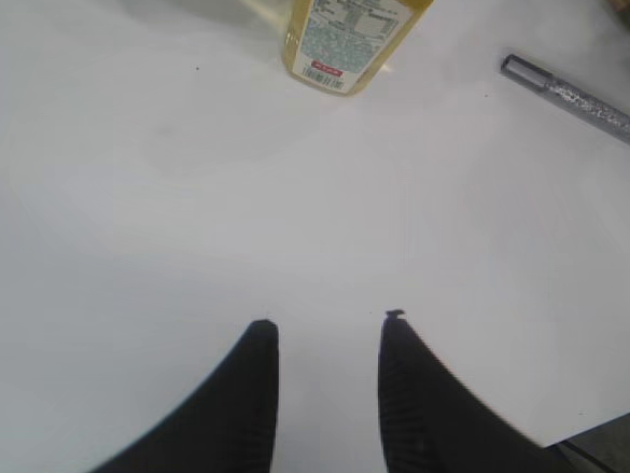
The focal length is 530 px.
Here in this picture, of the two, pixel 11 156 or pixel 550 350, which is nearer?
pixel 11 156

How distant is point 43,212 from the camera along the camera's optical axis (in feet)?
0.99

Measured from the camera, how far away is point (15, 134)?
301 millimetres

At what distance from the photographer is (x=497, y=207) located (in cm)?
35.3

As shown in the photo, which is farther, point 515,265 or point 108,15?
point 515,265

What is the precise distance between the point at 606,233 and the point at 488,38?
0.516 feet

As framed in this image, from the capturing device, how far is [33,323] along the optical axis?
0.984 feet

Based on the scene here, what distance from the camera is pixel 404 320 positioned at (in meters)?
0.34

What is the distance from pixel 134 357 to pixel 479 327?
0.21 meters

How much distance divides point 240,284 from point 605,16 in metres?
0.32

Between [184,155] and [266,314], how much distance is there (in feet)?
0.35

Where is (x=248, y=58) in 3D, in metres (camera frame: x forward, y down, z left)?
(0.327, -0.110, 0.041)

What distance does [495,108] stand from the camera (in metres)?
0.36

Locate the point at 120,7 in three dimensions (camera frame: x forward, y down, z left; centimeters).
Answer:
(31.4, -13.6, 11.6)

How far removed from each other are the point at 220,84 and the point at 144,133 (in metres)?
0.05

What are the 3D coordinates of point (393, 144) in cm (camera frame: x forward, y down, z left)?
(34.2, -6.0, -5.1)

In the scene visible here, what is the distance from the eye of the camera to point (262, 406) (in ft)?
0.32

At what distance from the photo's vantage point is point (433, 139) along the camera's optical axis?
1.138ft

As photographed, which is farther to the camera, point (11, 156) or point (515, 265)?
point (515, 265)

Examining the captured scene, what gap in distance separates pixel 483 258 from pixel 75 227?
25.2 cm

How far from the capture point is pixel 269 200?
0.33 meters
